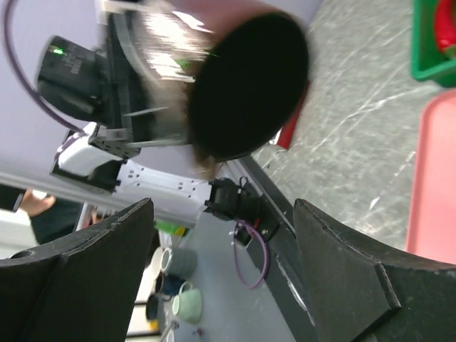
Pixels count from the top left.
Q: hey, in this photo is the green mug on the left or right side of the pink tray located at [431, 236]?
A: left
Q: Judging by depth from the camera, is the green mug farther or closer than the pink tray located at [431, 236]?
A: farther
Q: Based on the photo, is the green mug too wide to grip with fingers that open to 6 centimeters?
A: yes
